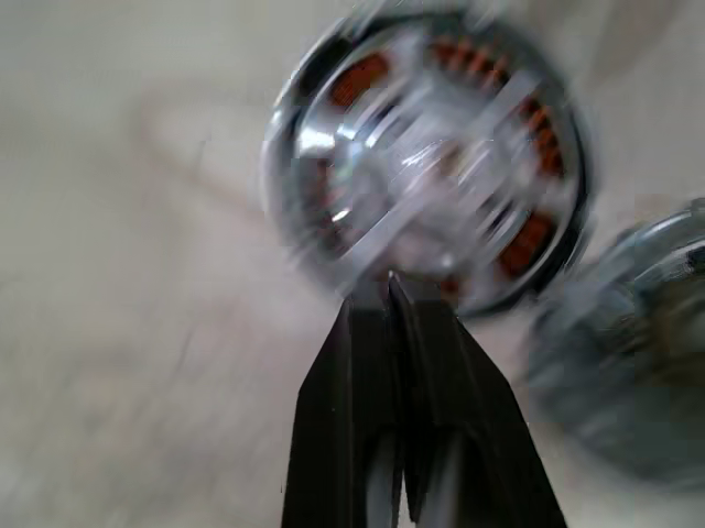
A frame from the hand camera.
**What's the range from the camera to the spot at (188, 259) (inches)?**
6.0

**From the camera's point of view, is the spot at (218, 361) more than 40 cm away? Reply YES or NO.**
NO

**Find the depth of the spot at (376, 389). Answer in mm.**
63

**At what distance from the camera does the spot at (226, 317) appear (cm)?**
15.9

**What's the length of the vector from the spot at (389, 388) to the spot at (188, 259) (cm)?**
11.0

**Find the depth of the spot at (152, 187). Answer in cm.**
14.6

